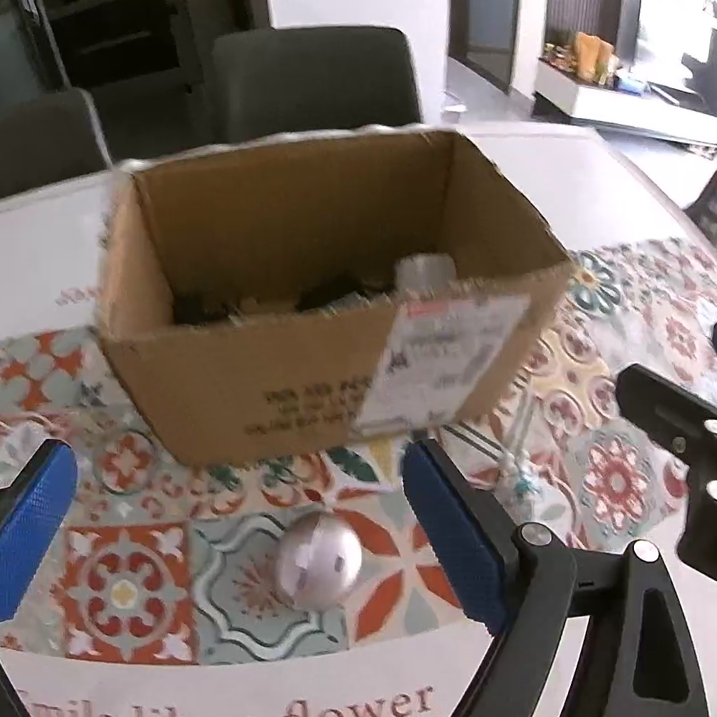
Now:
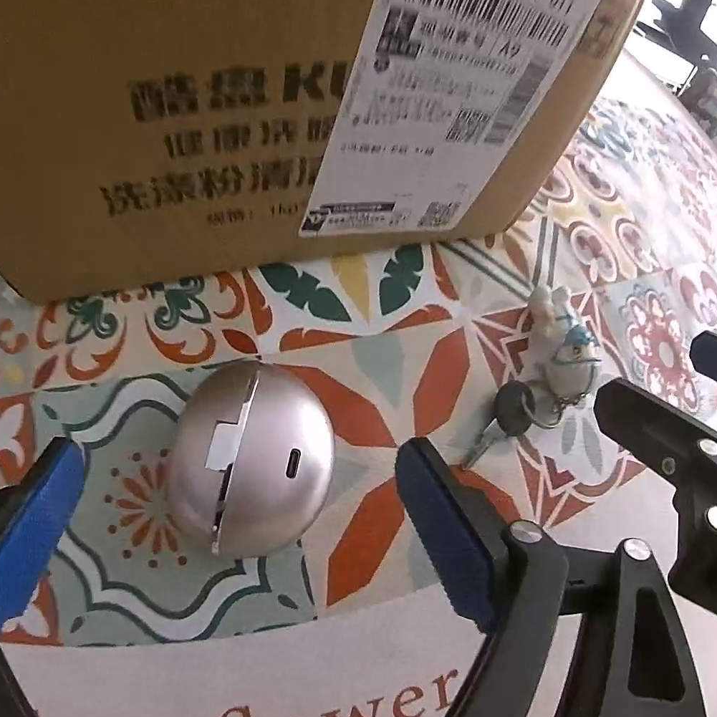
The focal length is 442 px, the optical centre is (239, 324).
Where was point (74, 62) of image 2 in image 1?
[240, 386]
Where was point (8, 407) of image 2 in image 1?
[170, 529]
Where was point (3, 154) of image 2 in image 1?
[196, 414]
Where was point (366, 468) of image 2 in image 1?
[382, 566]
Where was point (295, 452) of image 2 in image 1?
[340, 558]
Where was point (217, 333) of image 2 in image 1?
[300, 490]
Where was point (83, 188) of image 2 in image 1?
[234, 426]
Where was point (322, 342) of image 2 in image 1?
[361, 495]
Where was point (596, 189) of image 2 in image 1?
[577, 355]
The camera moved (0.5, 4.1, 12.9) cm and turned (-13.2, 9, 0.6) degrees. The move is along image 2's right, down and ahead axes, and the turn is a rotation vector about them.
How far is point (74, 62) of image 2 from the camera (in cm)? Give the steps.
Same point in image 1: (240, 386)
Lens distortion: too large to triangulate
Depth ≈ 8.2 cm
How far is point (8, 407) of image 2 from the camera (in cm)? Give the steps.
Same point in image 1: (170, 529)
Lens distortion: too large to triangulate
Depth ≈ 16.1 cm
